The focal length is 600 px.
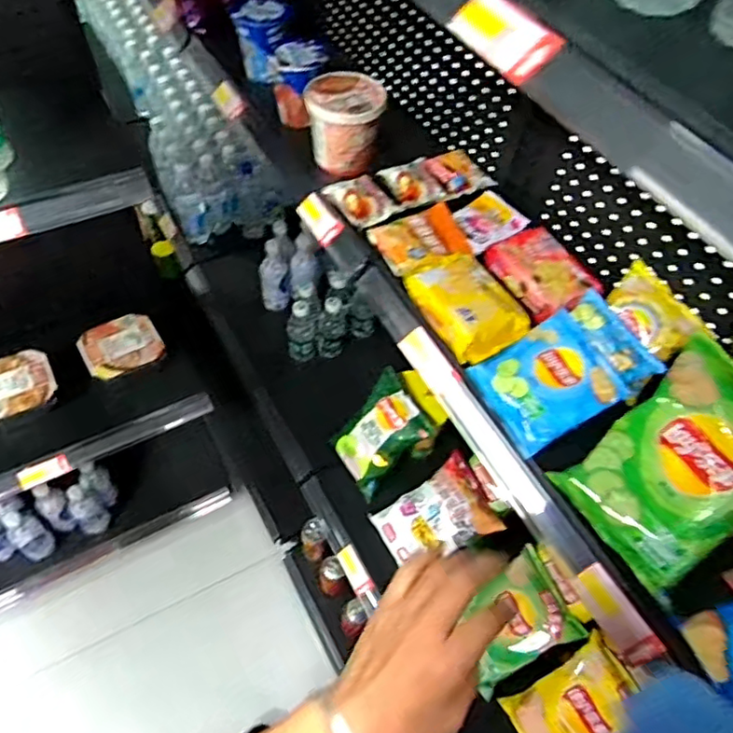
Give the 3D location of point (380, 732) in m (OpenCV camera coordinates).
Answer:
(0.009, 0.234, 0.386)

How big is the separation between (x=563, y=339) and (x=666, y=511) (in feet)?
0.762

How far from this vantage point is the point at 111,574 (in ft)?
4.990

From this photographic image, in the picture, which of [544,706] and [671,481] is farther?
[544,706]

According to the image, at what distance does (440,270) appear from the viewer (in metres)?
0.779

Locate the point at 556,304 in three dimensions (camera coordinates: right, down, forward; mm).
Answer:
(237, -78, 754)

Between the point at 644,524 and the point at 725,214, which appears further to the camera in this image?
the point at 644,524

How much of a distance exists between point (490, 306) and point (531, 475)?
20.6 cm

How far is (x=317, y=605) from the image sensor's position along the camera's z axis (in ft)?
4.695

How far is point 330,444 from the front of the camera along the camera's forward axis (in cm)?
131.6

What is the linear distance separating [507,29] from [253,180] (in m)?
1.240

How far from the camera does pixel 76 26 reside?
39.74 inches

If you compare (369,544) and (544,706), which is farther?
(369,544)

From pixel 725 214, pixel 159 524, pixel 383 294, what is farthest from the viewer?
pixel 159 524

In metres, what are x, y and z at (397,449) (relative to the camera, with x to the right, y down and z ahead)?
(0.061, 0.162, 1.186)

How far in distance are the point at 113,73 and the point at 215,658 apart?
79.09 inches

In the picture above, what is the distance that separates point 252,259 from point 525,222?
948 millimetres

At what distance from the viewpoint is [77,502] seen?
136.2 cm

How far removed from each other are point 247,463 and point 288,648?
46.2 centimetres

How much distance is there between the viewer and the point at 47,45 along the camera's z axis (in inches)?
39.49

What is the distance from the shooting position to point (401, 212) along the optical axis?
0.892m

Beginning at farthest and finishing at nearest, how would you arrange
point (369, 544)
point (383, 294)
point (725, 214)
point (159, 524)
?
1. point (159, 524)
2. point (369, 544)
3. point (383, 294)
4. point (725, 214)

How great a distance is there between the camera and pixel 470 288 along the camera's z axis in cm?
75.2
